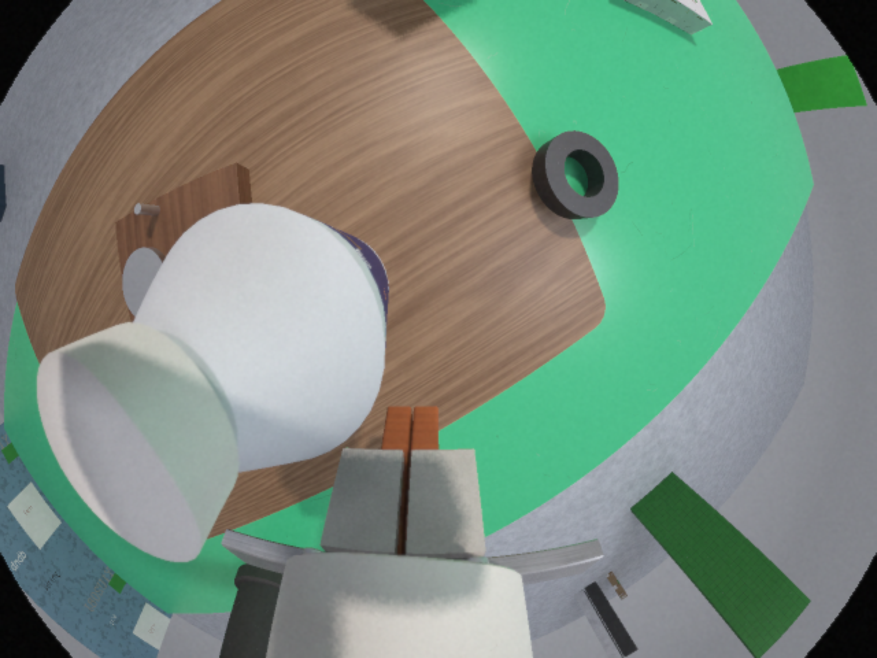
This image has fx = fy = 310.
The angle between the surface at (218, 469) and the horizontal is 90 deg.
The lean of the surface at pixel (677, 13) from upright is 0 deg.
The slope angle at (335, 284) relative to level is 57 deg.
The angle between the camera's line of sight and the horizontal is 73 deg.
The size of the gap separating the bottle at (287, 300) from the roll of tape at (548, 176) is 109 millimetres.
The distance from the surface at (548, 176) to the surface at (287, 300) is 167 millimetres.
